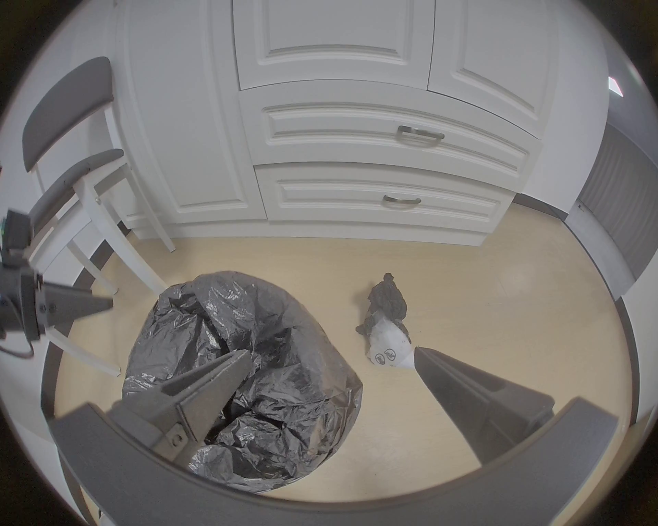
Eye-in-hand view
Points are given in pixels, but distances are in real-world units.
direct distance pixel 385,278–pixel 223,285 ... 0.32 meters
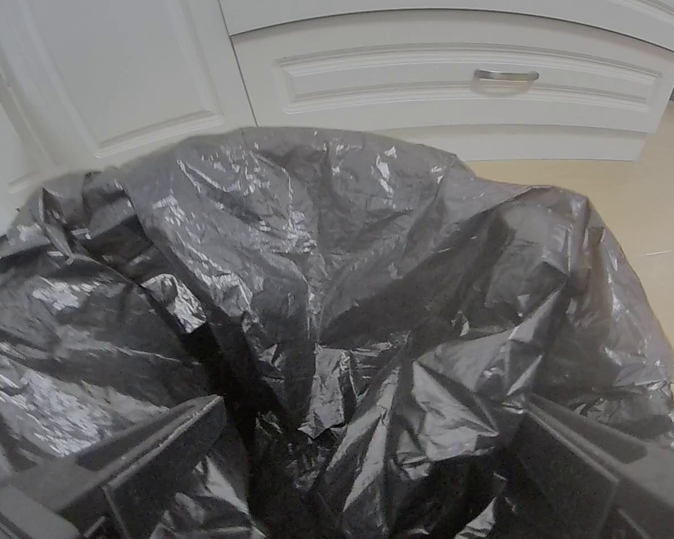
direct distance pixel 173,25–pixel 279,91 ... 0.19 meters
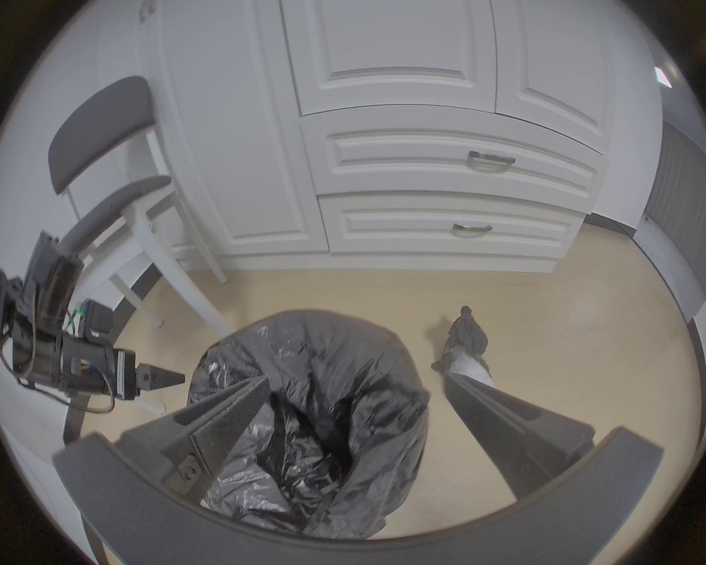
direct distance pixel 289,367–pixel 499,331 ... 0.50 meters
